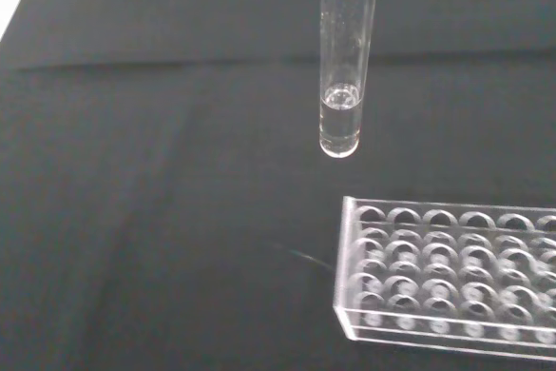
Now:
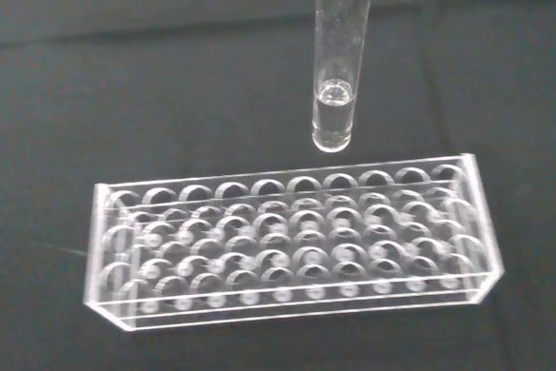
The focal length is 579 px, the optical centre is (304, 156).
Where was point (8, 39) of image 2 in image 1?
[254, 54]
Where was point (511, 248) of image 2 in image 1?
out of view
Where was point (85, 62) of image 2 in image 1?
[321, 81]
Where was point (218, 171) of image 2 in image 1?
[444, 199]
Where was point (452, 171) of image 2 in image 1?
out of view
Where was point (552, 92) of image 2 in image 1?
out of view
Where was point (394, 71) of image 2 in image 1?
out of view
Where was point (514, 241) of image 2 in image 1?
out of view
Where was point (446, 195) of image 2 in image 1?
out of view
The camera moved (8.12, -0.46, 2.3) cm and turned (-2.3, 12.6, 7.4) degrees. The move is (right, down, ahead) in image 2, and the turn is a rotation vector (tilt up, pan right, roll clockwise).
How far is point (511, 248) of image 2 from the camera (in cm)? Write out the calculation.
Same point in image 1: out of view, so can't triangulate
Estimated depth ≈ 42.7 cm
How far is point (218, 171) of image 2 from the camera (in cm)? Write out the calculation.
Same point in image 1: (444, 199)
Lens distortion: small
With the camera's turn undone = (444, 199) rotated by (2.3, -12.6, -7.4) degrees = (317, 165)
Disparity in x = 317 - 218 = 99 px
Pixels from centre = 317 - 304 = 13 px
Depth = (focal length * move right - pixels from centre * move ahead) / disparity = (579 * 8.12 - 13 * 2.3) / 99 = (4701.48 - 29.9) / 99 = 4671.58 / 99 = 47.2 cm
